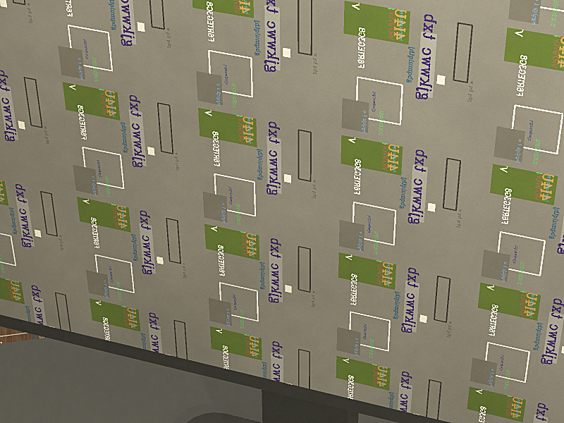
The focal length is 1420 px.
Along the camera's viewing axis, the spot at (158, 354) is 86.5 cm out.
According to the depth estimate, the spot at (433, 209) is 72.6 cm from the camera.
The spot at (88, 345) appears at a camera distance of 88.1 cm.
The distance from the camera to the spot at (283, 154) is 73.7 cm.
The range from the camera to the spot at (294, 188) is 74.9 cm.
